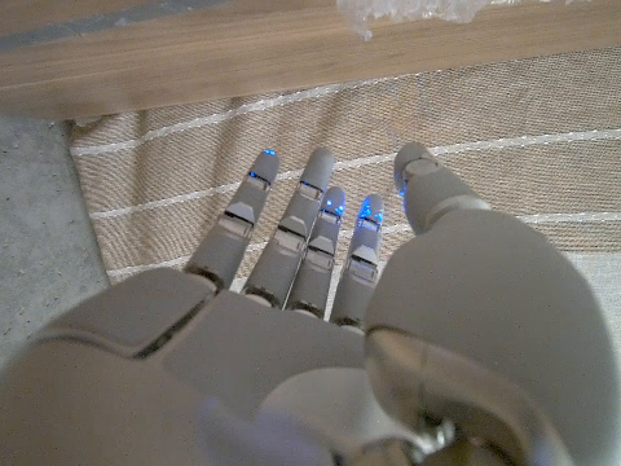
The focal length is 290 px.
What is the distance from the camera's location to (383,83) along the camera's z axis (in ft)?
1.400

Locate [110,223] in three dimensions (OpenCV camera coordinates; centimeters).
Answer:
(-38.6, -1.6, 58.4)

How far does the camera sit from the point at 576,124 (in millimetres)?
384

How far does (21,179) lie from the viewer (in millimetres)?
507

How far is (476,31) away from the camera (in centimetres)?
27.6

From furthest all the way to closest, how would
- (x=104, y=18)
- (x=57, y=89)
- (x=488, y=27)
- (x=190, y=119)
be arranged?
1. (x=190, y=119)
2. (x=57, y=89)
3. (x=488, y=27)
4. (x=104, y=18)

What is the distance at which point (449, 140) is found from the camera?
1.395 feet

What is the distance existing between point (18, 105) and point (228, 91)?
0.289 m

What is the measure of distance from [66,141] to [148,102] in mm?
236

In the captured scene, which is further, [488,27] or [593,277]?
[593,277]

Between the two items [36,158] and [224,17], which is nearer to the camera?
[224,17]

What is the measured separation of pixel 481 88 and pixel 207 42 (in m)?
0.361

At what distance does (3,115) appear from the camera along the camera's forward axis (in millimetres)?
486

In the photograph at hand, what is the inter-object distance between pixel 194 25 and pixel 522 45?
345 millimetres

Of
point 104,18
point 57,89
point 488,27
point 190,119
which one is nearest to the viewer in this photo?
point 104,18

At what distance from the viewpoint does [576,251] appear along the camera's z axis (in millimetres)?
419

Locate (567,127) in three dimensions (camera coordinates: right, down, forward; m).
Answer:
(0.361, -0.136, 0.387)

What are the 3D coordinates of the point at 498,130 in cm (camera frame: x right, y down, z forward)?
(27.5, -13.8, 40.7)

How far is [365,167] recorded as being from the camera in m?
0.461

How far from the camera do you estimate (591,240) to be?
1.347 ft

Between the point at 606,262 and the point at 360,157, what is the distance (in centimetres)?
40.6

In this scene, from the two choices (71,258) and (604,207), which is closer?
(604,207)

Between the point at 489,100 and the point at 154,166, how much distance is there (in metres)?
0.555
